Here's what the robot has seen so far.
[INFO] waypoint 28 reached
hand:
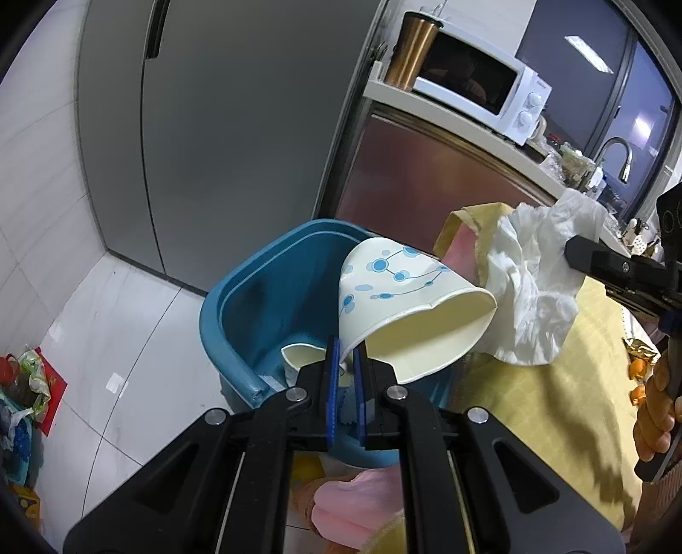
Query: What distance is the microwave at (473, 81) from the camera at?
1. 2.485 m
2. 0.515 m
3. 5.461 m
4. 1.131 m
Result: 2. 0.515 m
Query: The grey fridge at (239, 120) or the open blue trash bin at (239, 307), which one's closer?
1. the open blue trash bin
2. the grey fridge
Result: 1. the open blue trash bin
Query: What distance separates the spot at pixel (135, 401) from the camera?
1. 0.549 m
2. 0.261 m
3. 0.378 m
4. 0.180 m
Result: 1. 0.549 m
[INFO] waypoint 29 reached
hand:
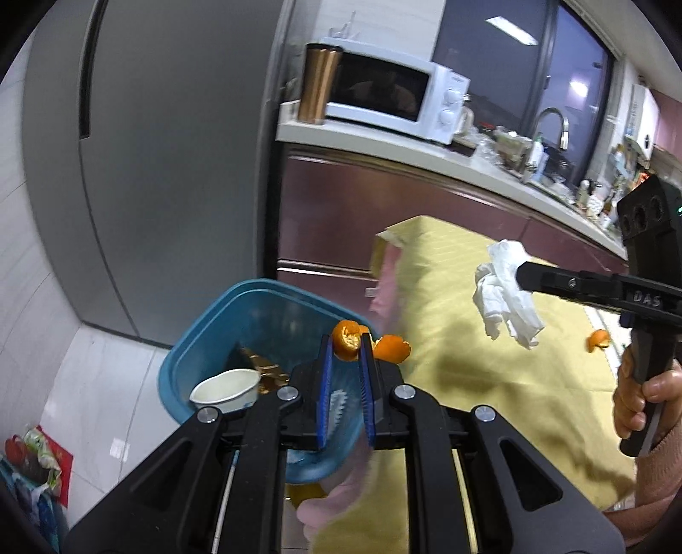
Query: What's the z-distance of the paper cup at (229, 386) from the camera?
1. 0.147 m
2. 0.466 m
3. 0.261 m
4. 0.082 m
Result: 3. 0.261 m
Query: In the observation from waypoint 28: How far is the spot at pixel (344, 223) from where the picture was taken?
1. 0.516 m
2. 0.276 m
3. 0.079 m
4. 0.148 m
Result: 2. 0.276 m
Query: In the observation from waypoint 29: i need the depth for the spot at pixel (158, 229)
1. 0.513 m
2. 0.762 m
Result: 1. 0.513 m
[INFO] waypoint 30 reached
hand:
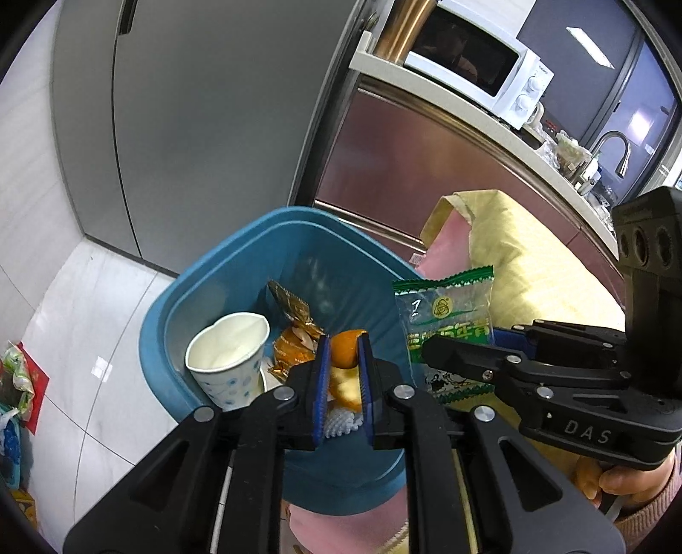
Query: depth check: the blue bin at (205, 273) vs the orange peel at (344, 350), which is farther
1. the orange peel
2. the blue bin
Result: 2. the blue bin
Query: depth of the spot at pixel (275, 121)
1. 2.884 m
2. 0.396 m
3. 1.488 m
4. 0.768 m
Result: 2. 0.396 m
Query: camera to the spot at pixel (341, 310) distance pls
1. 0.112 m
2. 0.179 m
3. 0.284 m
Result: 3. 0.284 m
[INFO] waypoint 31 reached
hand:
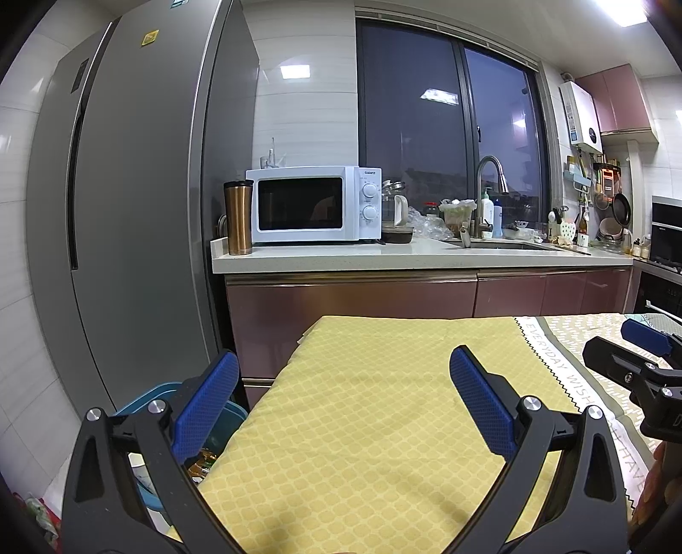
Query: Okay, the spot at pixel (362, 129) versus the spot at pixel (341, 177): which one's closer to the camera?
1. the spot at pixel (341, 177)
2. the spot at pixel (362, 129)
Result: 1. the spot at pixel (341, 177)
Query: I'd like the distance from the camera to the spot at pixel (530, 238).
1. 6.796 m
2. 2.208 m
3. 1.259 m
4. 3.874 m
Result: 3. 1.259 m
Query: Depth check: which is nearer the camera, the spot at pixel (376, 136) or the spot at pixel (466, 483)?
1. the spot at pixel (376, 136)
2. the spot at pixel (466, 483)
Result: 2. the spot at pixel (466, 483)
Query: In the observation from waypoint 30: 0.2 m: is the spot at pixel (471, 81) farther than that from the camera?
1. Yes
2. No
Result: 1. Yes
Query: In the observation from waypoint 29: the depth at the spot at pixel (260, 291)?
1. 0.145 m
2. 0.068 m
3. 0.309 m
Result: 3. 0.309 m
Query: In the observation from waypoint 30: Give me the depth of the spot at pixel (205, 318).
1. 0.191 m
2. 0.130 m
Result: 1. 0.191 m
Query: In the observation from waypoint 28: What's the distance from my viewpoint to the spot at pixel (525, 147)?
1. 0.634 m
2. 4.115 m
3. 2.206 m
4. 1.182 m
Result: 1. 0.634 m
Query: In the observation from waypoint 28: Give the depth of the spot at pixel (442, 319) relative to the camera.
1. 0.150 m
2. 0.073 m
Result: 1. 0.150 m
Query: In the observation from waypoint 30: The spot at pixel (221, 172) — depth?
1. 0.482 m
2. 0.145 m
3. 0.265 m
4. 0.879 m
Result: 1. 0.482 m
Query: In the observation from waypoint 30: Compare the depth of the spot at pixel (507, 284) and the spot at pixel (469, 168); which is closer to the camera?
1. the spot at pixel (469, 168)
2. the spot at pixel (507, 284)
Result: 2. the spot at pixel (507, 284)
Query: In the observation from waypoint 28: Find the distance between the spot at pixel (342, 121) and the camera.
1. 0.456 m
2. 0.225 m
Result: 1. 0.456 m
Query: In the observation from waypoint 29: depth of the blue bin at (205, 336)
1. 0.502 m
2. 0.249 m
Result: 2. 0.249 m
